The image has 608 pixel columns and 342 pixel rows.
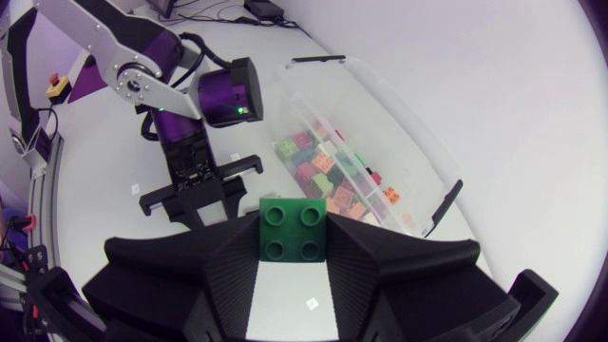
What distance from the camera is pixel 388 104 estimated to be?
1.095 feet

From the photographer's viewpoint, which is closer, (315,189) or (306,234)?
(306,234)

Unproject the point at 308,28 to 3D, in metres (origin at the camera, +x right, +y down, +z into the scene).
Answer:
(0.053, -0.551, 0.781)

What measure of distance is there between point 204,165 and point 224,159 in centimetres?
18.6

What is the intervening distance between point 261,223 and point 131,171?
1.186ft

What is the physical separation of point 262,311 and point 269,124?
0.353 metres

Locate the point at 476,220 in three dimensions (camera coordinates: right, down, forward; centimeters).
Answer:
(49.1, 16.5, 41.6)

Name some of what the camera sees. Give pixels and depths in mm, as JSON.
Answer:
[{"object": "green brick", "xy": [292, 220], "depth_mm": 97}]

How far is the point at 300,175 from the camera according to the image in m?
0.359

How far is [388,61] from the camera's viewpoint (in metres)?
0.548

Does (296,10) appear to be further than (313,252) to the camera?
Yes

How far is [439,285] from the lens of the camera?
0.034m

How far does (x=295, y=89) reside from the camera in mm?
254

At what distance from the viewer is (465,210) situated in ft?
1.460

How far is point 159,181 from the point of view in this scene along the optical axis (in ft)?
1.057

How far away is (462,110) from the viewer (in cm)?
40.3

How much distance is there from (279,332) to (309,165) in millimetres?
256

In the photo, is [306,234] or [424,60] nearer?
[306,234]
